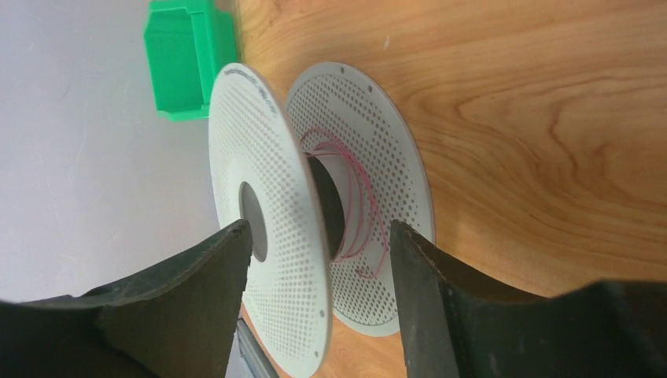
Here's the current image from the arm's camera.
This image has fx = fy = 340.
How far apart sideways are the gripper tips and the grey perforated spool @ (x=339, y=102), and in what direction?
right by 0.012 meters
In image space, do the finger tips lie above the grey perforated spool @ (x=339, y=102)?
no
